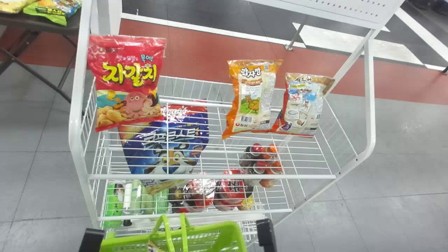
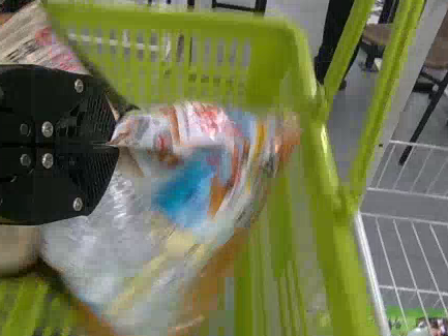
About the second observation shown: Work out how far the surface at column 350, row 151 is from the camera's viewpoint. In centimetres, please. About 179.4 centimetres.
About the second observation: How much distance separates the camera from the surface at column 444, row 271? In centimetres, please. About 138.3 centimetres.
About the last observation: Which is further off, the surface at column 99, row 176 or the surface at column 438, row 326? The surface at column 438, row 326.
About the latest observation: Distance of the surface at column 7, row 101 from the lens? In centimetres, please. About 11.8 centimetres.
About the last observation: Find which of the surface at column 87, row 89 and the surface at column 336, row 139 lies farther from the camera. The surface at column 336, row 139.
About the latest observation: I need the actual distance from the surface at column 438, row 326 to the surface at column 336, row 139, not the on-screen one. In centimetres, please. About 129.8 centimetres.
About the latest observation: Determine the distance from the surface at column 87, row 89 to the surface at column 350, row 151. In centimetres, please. About 175.4 centimetres.
